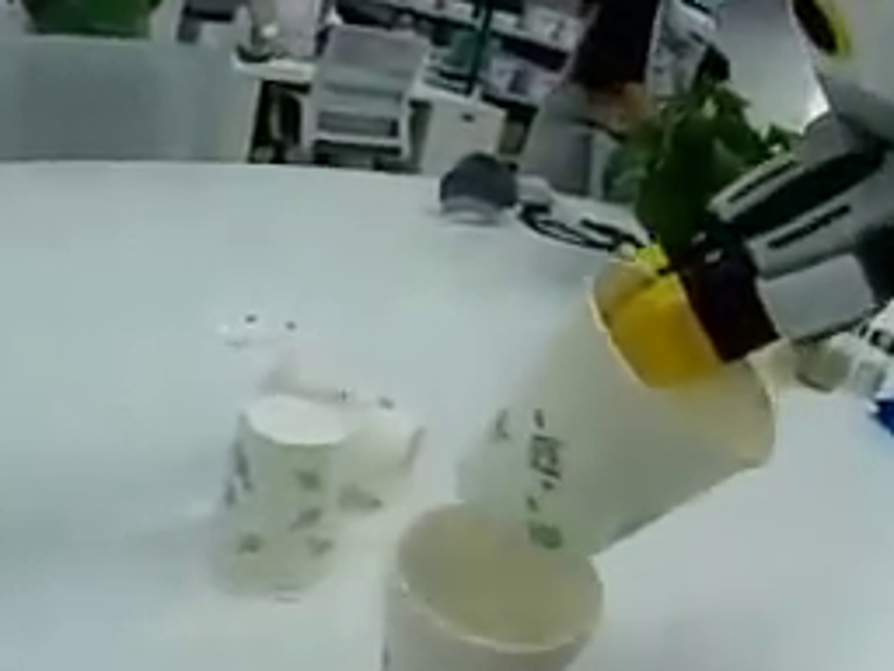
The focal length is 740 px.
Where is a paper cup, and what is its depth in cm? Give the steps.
Pixel: (591, 452)
Edge pixels: (530, 368), (693, 495)
Size in pixels = √((693 − 530)² + (495 − 368)²) = 207 px
Physical size ≈ 6.1 cm
Depth = focal length × physical size ÷ size in pixels = 740 × 6.1 ÷ 207 = 21.8 cm
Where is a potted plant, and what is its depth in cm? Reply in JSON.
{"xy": [700, 138], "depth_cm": 78.7}
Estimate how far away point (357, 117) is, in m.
2.84
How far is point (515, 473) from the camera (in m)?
0.23
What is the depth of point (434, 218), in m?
1.04
